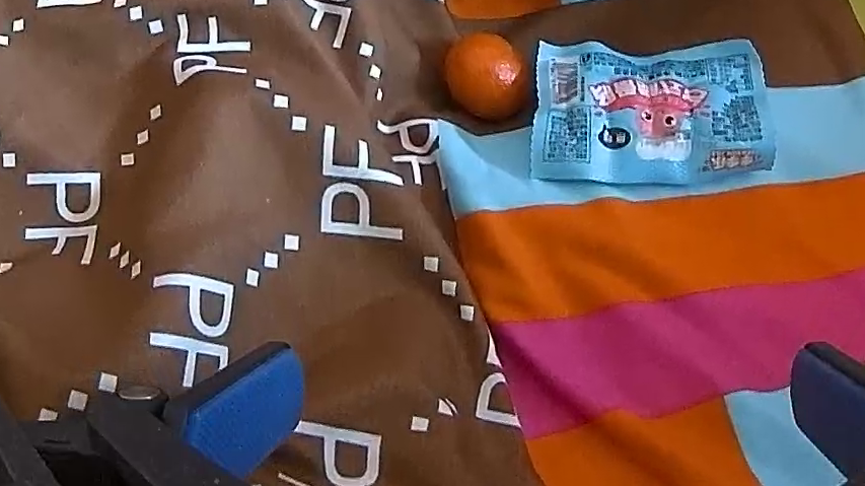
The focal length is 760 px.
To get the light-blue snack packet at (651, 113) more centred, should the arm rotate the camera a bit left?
no
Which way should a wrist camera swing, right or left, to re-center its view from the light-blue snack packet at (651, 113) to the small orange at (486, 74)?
left
